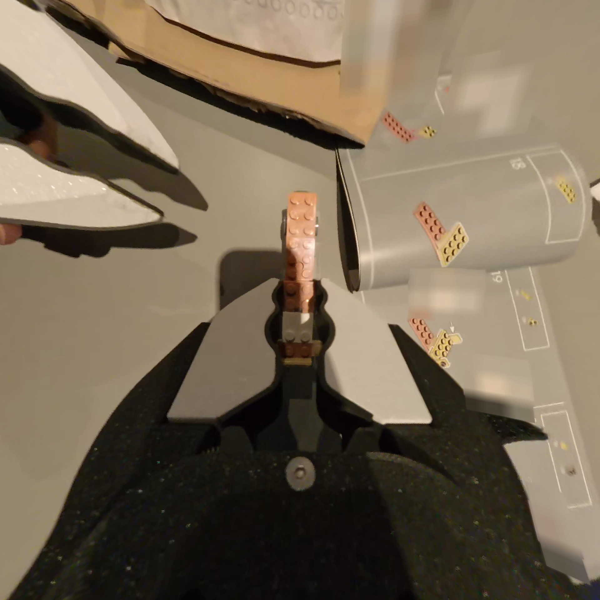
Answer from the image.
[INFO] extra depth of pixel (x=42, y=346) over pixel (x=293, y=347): 30 mm
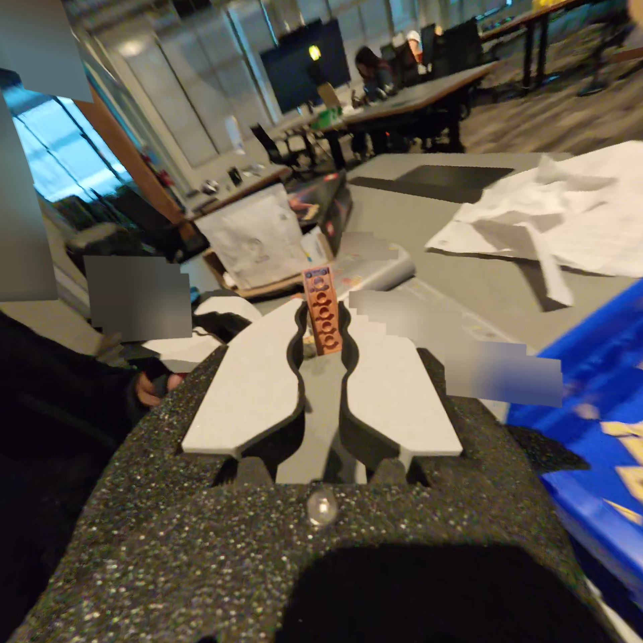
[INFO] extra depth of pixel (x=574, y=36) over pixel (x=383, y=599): 4201 mm
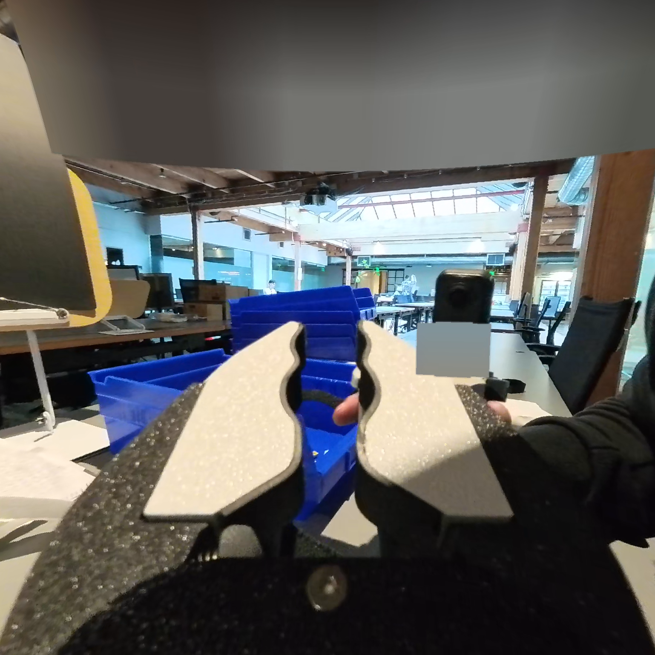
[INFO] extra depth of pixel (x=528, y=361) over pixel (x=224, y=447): 1202 mm
